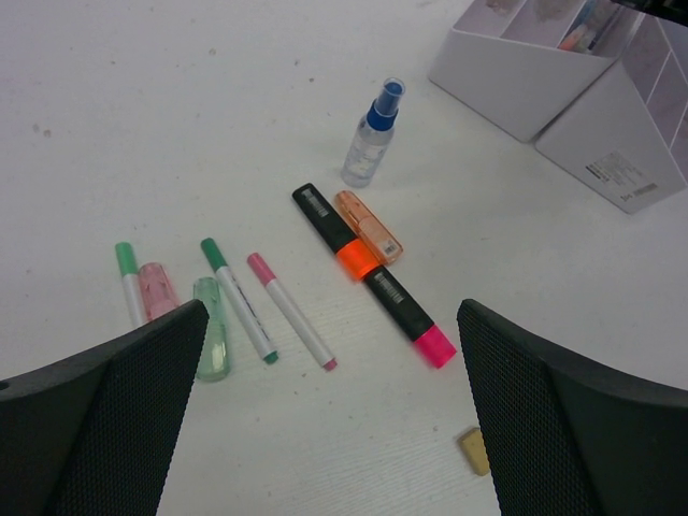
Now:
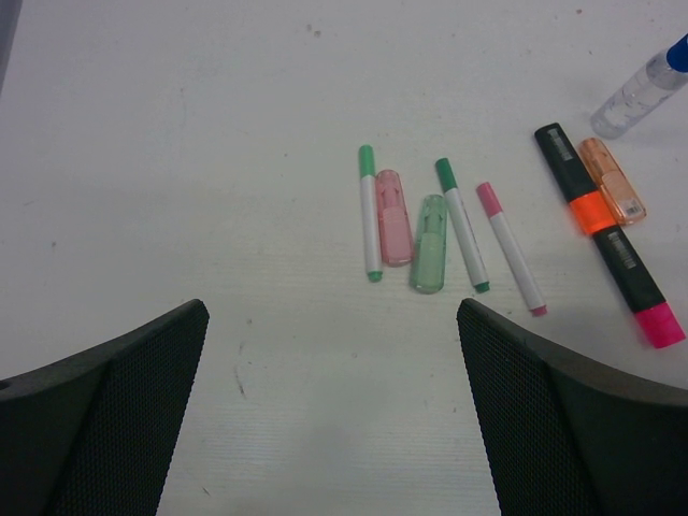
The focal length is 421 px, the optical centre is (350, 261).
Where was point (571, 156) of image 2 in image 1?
[327, 211]
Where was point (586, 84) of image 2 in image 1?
[330, 142]
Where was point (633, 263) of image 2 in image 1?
[401, 297]
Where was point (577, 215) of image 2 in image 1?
[345, 264]
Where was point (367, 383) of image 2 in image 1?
[168, 499]
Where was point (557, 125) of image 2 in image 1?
[310, 185]
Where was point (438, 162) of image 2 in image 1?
[202, 243]
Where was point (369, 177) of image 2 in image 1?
[129, 276]
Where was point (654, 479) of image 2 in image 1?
on the gripper
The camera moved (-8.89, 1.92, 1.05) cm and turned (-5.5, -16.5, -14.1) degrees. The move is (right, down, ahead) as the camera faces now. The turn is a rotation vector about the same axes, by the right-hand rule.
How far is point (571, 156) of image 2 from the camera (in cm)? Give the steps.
In image 1: (327, 211)
Lens distortion: small
Corrected for the turn = (327, 211) rotated by (5.5, 16.5, 14.1) degrees = (468, 178)
Shift in x = 468 - 571 = -103 px
Pixels from centre = 468 - 350 = 118 px
Depth = (focal length * move right - pixels from centre * move ahead) / shift = (421 * (-8.89) - 118 * 1.05) / (-103) = (-3742.69 - 123.9) / (-103) = -3866.59 / (-103) = 37.5 cm
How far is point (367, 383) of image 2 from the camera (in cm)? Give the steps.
In image 1: (168, 499)
Lens distortion: small
Corrected for the turn = (168, 499) rotated by (5.5, 16.5, 14.1) degrees = (263, 400)
Shift in x = 263 - 367 = -104 px
Pixels from centre = 263 - 350 = -87 px
Depth = (focal length * move right - pixels from centre * move ahead) / shift = (421 * (-8.89) - (-87) * 1.05) / (-104) = (-3742.69 - (-91.35)) / (-104) = -3651.34 / (-104) = 35.1 cm
